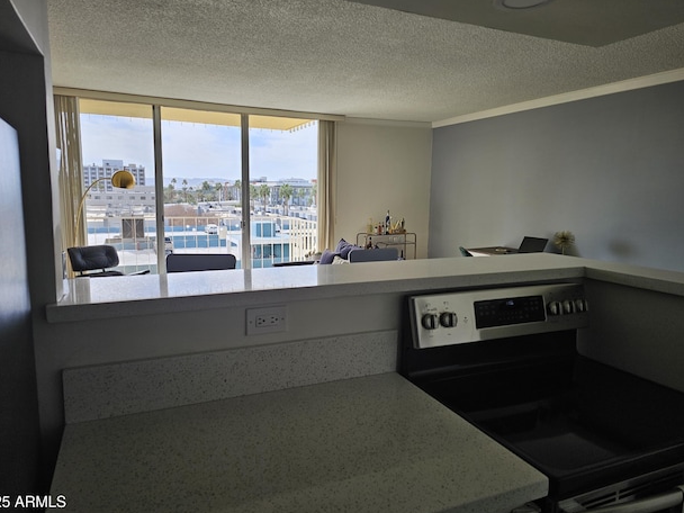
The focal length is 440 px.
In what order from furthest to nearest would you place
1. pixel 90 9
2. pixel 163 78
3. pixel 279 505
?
1. pixel 163 78
2. pixel 90 9
3. pixel 279 505

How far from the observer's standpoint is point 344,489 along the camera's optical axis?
2.59 feet

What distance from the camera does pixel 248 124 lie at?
5942mm

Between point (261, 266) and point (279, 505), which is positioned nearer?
point (279, 505)

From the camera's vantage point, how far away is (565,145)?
195 inches

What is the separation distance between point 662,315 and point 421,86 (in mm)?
3688

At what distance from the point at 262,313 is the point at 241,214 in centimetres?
514

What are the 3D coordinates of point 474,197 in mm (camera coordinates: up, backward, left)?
(839, -6296, -1873)

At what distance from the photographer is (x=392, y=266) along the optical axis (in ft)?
4.97

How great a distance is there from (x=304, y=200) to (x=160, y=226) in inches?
81.1

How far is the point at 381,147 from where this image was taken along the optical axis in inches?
268

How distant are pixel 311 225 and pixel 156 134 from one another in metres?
2.42

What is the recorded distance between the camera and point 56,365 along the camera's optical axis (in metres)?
0.98

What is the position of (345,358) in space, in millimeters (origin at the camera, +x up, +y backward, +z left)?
(-289, -1254, -11)

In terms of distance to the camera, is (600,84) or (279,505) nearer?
(279,505)

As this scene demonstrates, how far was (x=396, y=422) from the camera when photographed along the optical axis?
1.04 meters

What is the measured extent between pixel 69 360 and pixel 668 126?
482 centimetres

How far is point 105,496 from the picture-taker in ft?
2.48

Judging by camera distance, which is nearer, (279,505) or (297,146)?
(279,505)

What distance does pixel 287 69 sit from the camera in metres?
3.92

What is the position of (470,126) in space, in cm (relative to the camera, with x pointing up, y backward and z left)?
(185, -631, -183)

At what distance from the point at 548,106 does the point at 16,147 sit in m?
5.43

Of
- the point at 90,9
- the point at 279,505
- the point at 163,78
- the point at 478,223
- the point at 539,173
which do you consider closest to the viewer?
the point at 279,505
